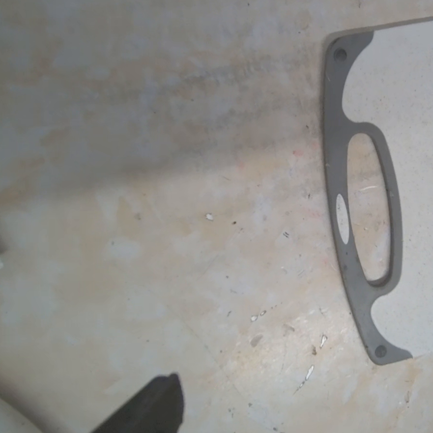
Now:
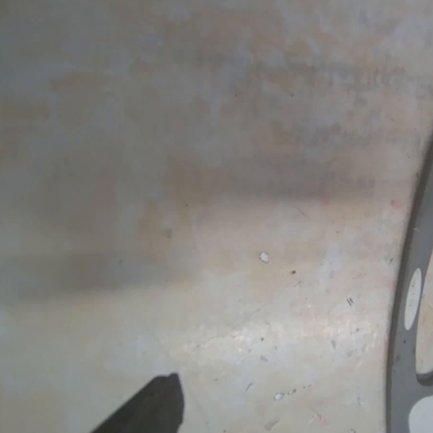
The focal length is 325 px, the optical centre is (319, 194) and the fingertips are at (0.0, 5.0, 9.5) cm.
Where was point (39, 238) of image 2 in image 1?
[60, 240]
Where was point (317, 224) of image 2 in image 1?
[240, 183]
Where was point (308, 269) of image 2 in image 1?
[245, 217]
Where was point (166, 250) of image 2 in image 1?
[140, 228]
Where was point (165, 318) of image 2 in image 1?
[153, 275]
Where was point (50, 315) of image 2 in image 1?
[79, 289]
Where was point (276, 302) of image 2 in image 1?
[228, 248]
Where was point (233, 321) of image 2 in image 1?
[201, 268]
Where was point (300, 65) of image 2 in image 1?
[191, 78]
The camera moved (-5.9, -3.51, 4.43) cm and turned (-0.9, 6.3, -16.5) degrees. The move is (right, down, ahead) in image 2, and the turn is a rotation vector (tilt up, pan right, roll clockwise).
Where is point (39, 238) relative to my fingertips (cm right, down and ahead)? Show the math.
Match in image 1: (60, 240)
Lens distortion: small
With the camera's turn undone = (60, 240) rotated by (0.9, -6.3, 16.5) degrees = (-6, 151)
Shift in y = 151 - 238 = -87 px
Pixels from centre = 151 - 194 = -43 px
Depth = (focal length * move down - pixels from centre * move ahead) / shift = (325 * (-3.51) - (-43) * 4.43) / (-87) = (-1140.75 - (-190.49)) / (-87) = -950.26 / (-87) = 10.9 cm
Right of the camera = (x - centre x) * depth / focal length = (39 - 319) * 10.9 / 325 = -9.4 cm
Down from the camera = (y - centre y) * depth / focal length = (238 - 194) * 10.9 / 325 = 1.5 cm
From the fingertips = (right, down, depth) - fingertips = (-9.4, 1.5, 10.9) - (0.0, 5.0, 9.5) = (-9.4, -3.5, 1.4) cm
Is that point where the fingertips would close? no
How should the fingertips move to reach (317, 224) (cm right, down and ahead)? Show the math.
Match in image 1: (240, 183)
Lens distortion: small
With the camera's turn undone = (240, 183) rotated by (0.9, -6.3, 16.5) degrees = (209, 150)
Shift in x = 209 - 317 = -108 px
Pixels from centre = 209 - 319 = -110 px
Depth = (focal length * move right - pixels from centre * move ahead) / shift = (325 * (-5.9) - (-110) * 4.43) / (-108) = (-1917.5 - (-487.3)) / (-108) = -1430.2 / (-108) = 13.2 cm
Right of the camera = (x - centre x) * depth / focal length = (317 - 319) * 13.2 / 325 = -0.1 cm
Down from the camera = (y - centre y) * depth / focal length = (224 - 194) * 13.2 / 325 = 1.2 cm
From the fingertips = (right, down, depth) - fingertips = (-0.1, 1.2, 13.2) - (0.0, 5.0, 9.5) = (-0.1, -3.8, 3.7) cm
Is that point where the fingertips would close? no
